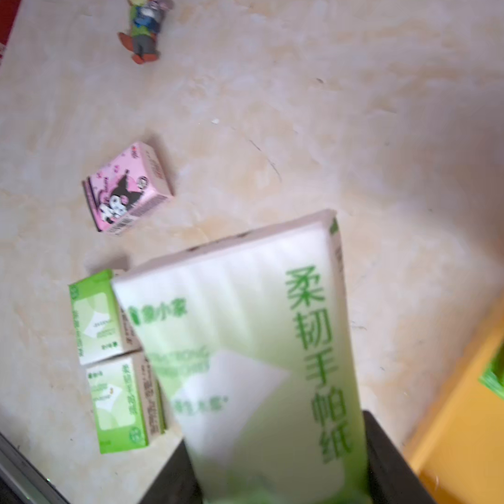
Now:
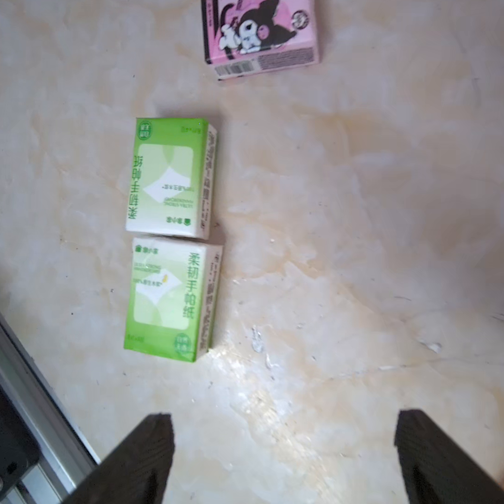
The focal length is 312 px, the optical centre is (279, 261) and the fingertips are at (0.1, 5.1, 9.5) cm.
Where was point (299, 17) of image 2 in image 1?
[141, 181]
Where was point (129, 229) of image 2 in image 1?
[82, 364]
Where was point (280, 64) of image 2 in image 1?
[148, 209]
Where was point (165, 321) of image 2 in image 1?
[120, 422]
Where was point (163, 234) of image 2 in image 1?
[103, 359]
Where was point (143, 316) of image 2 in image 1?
[105, 424]
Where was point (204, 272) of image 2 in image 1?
[136, 375]
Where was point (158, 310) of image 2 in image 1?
[113, 416]
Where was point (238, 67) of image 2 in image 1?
[122, 223]
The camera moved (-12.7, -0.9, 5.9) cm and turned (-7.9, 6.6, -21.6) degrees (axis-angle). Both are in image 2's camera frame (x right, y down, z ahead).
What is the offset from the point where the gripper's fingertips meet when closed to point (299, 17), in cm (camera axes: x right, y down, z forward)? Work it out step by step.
Same point in image 1: (141, 181)
Lens distortion: small
With the camera's turn undone = (141, 181) rotated by (7.9, -6.6, 21.6) degrees = (140, 69)
Disparity in x = 140 - 299 = -159 px
Pixels from centre = 140 - 279 = -139 px
Depth = (focal length * move right - pixels from centre * move ahead) / disparity = (312 * (-12.7) - (-139) * 5.9) / (-159) = (-3962.4 - (-820.1)) / (-159) = -3142.3 / (-159) = 19.8 cm
Right of the camera ~ 1.3 cm
Down from the camera ~ -14.5 cm
Offset = (right, down, depth) - fingertips = (1.3, -14.5, 19.8) - (0.1, 5.1, 9.5) = (1.2, -19.6, 10.3) cm
Between the fingers? no
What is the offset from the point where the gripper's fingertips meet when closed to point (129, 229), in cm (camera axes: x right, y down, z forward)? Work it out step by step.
Same point in image 1: (82, 364)
Lens distortion: small
With the camera's turn undone = (82, 364) rotated by (7.9, -6.6, 21.6) degrees = (14, 235)
Disparity in x = 14 - 129 = -115 px
Pixels from centre = 14 - 279 = -265 px
Depth = (focal length * move right - pixels from centre * move ahead) / disparity = (312 * (-12.7) - (-265) * 5.9) / (-115) = (-3962.4 - (-1563.5)) / (-115) = -2398.9 / (-115) = 20.9 cm
Right of the camera ~ -10.1 cm
Down from the camera ~ -2.0 cm
Offset = (right, down, depth) - fingertips = (-10.1, -2.0, 20.9) - (0.1, 5.1, 9.5) = (-10.2, -7.1, 11.4) cm
Between the fingers? no
